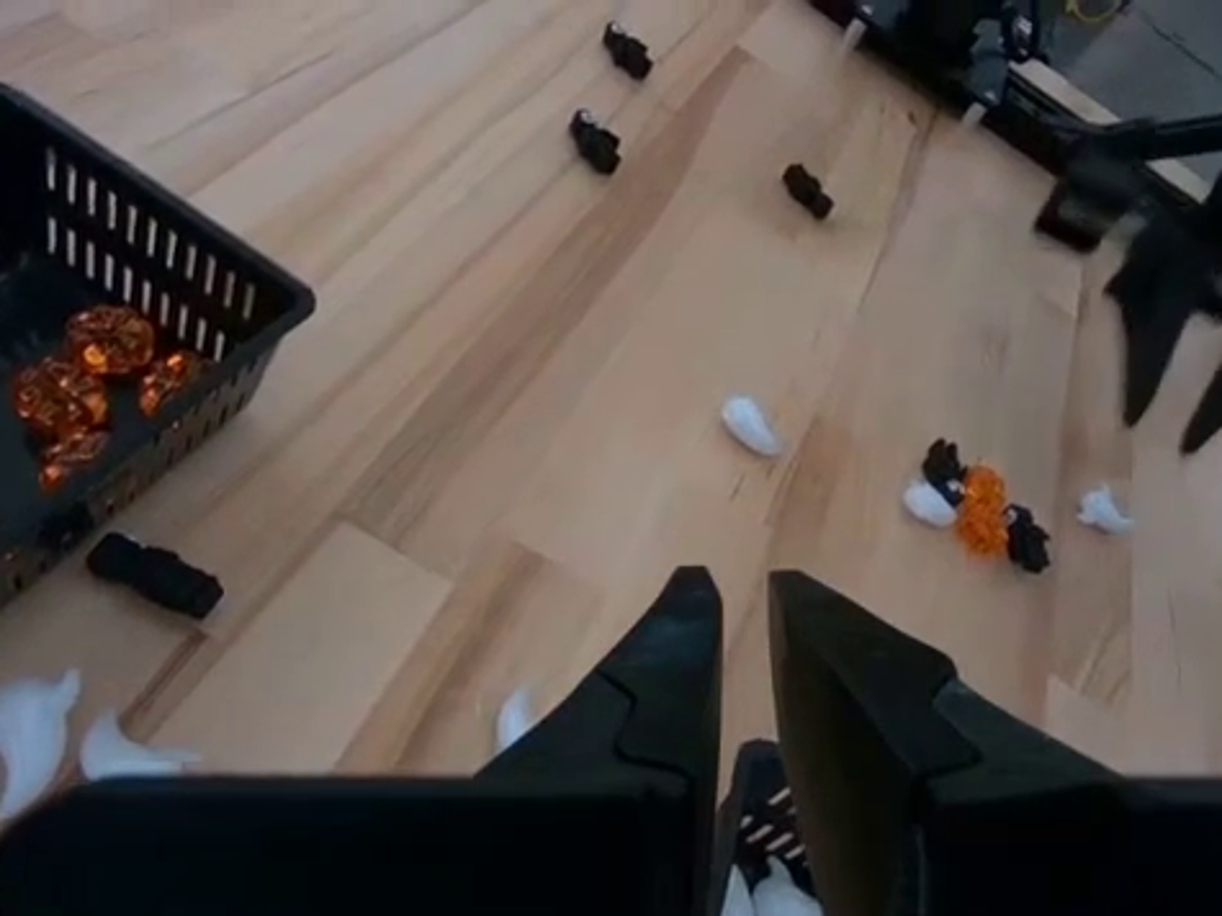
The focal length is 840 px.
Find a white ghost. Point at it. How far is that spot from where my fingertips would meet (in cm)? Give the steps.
Where the fingertips would meet: pixel (762, 616), depth ≈ 11.0 cm
White ghost: pixel (19, 729), depth ≈ 19.9 cm
Ahead = object depth − fingertip depth = 19.9 − 11.0 = 8.9 cm
Right of the fingertips ≈ -17.1 cm
Down from the fingertips ≈ 4.3 cm
Distance = √(ahead² + right² + down²) = √(8.9² + (-17.1)² + 4.3²) = 19.8 cm
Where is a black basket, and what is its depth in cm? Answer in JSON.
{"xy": [19, 230], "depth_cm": 25.6}
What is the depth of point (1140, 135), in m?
0.605
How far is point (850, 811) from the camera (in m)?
0.076
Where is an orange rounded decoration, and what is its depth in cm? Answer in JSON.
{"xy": [109, 330], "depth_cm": 25.5}
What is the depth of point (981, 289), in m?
0.499
